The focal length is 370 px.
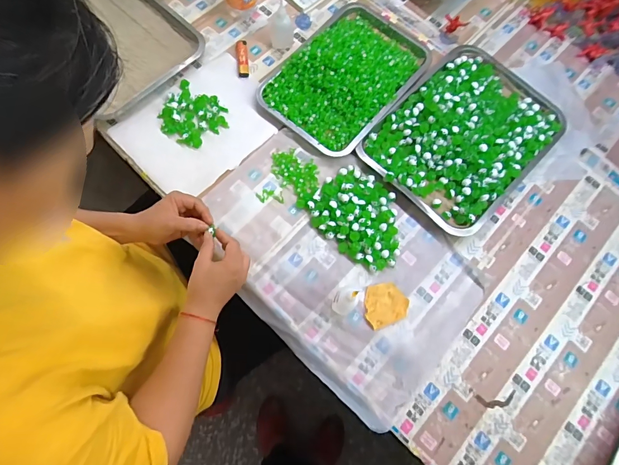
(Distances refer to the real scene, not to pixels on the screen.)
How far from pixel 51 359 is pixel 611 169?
85.1 centimetres

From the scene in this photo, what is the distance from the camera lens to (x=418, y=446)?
0.525 metres

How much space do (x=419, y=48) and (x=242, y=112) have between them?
35.8cm

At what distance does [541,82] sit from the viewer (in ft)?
2.260

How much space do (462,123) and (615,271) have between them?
336 millimetres

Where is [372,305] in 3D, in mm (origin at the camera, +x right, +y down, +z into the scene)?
(99, 116, 582)

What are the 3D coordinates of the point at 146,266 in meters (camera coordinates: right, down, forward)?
(-0.272, 0.057, 0.616)

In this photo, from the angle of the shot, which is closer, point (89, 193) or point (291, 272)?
point (291, 272)

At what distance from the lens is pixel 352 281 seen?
1.953ft

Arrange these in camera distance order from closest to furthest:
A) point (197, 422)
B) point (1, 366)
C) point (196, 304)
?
point (1, 366) < point (196, 304) < point (197, 422)

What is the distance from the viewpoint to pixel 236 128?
2.183ft

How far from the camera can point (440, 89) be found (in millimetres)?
672

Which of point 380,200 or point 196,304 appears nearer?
point 196,304

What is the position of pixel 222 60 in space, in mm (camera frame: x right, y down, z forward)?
(-165, -326, 701)

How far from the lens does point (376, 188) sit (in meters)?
0.631

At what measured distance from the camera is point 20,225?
0.277 metres

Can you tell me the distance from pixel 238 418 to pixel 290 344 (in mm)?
723

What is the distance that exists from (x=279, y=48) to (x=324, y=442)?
1069mm

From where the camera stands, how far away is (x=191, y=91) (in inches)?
26.57

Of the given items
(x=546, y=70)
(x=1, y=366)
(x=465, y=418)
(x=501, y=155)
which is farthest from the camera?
(x=546, y=70)

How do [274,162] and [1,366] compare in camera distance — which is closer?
[1,366]

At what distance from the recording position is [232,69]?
697 millimetres

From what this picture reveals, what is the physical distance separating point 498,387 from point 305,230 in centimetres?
37.5
